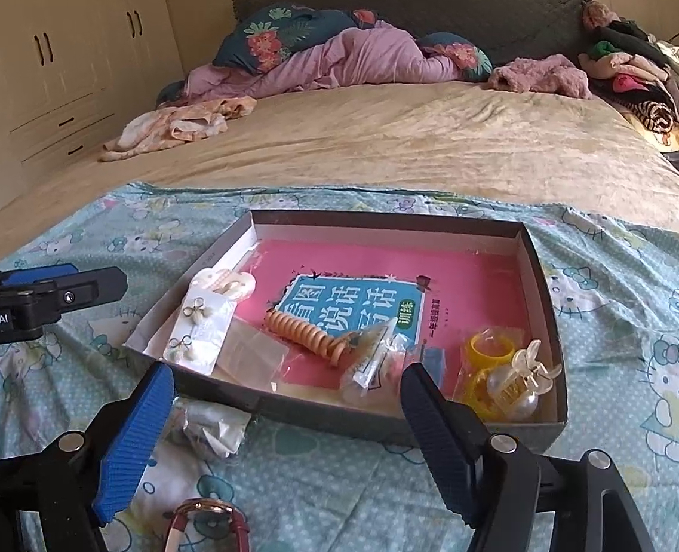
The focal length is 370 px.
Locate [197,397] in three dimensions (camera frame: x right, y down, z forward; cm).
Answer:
(-9.6, 8.5, 22.9)

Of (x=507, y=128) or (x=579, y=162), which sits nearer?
(x=579, y=162)

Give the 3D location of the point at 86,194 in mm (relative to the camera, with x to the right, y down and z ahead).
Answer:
(-595, -198, 704)

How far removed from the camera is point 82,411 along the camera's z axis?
0.227 m

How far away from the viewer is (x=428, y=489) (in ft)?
0.593

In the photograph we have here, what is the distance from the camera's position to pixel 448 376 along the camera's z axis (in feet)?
0.781

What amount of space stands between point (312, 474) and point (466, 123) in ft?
2.598

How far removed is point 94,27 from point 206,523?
272.5 cm

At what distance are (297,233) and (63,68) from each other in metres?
2.297

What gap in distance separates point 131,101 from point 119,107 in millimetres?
116

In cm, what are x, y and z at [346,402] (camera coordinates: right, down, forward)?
(0.6, 8.2, 22.9)

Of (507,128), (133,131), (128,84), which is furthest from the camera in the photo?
(128,84)

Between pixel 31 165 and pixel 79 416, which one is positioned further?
pixel 31 165

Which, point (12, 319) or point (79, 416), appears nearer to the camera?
point (12, 319)

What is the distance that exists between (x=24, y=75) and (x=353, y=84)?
1860 millimetres

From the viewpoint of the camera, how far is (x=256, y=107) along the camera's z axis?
1199mm

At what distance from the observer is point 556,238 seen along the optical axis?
0.350 m

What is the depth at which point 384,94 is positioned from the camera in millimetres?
1121

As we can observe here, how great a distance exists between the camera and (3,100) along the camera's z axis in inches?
46.69

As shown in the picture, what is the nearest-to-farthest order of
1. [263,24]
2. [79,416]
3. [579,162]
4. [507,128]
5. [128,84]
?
1. [79,416]
2. [579,162]
3. [507,128]
4. [263,24]
5. [128,84]

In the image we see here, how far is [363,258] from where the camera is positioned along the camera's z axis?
363 mm

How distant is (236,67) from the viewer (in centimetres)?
123.9

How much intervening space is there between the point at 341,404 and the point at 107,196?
60.3 cm
